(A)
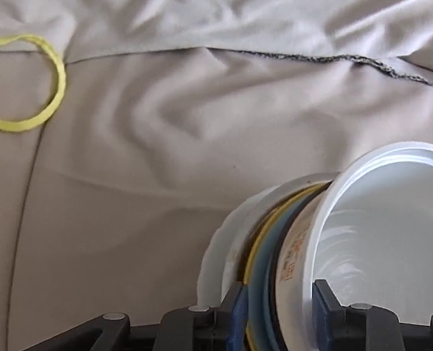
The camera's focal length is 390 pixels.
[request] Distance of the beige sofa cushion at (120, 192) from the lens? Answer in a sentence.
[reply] The camera is 32.0 centimeters from the beige sofa cushion at (120, 192).
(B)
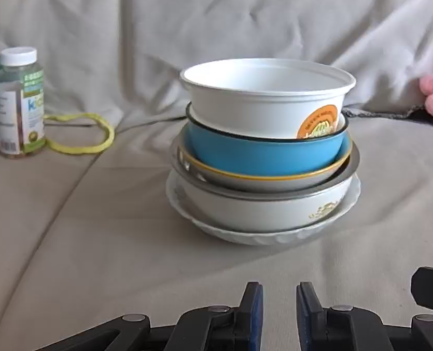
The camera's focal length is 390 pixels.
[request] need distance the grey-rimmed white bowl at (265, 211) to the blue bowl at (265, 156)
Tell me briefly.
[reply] roughly 4.3 centimeters
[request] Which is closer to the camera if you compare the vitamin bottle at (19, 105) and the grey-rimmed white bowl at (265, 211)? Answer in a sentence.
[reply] That would be the grey-rimmed white bowl.
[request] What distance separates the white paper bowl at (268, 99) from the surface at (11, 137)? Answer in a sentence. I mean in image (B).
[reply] That's roughly 43.9 centimeters.
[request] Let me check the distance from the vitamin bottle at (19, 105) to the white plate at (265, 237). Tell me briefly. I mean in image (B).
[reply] Straight line: 42.2 centimeters.
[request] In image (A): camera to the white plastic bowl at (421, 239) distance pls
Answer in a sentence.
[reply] The white plastic bowl at (421, 239) sits about 16.5 centimeters away.
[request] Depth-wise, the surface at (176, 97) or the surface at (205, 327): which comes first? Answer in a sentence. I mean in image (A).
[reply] The surface at (205, 327) is closer.
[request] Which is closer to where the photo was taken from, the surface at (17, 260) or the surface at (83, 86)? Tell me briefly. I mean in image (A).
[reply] Looks like the surface at (17, 260).
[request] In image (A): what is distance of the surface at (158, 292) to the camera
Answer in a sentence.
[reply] The camera is 27.4 centimeters from the surface at (158, 292).
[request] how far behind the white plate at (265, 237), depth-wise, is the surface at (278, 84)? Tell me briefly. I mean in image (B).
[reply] By about 5.4 centimeters.
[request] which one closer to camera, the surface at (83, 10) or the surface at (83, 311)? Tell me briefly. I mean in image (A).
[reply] The surface at (83, 311), it seems.
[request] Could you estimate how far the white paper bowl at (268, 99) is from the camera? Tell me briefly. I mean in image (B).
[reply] Looks like 27.0 centimeters.
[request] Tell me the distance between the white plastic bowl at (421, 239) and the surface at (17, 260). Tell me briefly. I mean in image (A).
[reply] Straight line: 28.8 centimeters.
